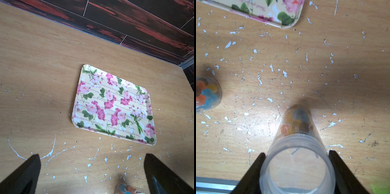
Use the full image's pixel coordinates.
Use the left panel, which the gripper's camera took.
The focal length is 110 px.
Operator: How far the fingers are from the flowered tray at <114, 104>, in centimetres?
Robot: 28.7 centimetres
